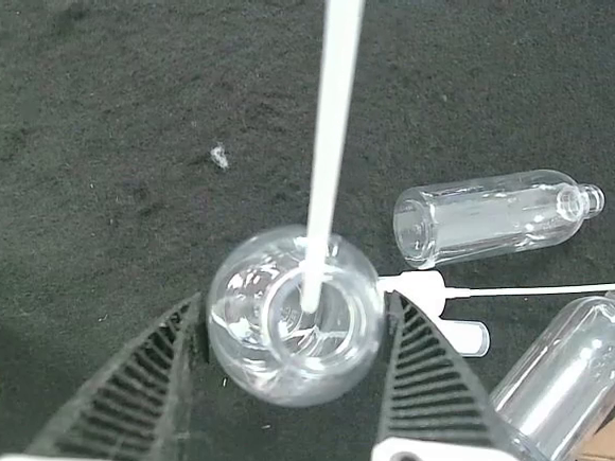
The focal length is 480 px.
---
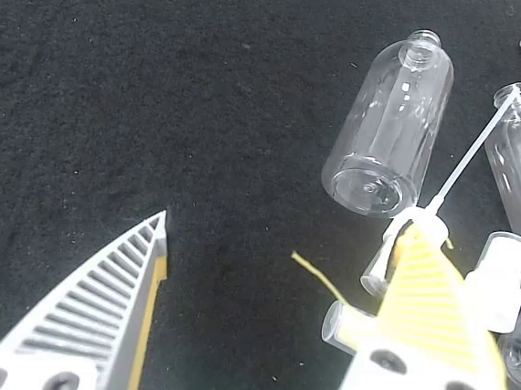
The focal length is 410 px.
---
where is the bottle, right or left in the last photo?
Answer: Right
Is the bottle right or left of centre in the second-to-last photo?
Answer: Right
